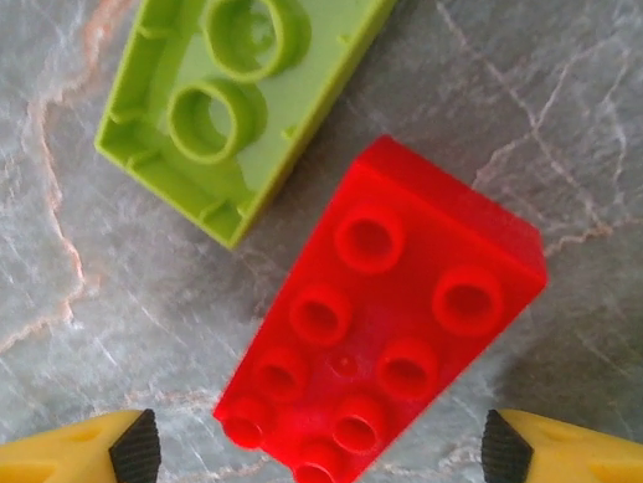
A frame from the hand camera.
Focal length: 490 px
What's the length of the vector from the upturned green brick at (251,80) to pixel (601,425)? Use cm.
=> ~9.0 cm.
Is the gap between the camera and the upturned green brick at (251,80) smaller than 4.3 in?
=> Yep.
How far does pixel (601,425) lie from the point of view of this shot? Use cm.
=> ~9.2 cm.
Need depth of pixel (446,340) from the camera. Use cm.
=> ~7.2 cm.
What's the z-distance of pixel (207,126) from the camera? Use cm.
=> ~8.5 cm.
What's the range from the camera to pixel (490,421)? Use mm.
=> ~89 mm.
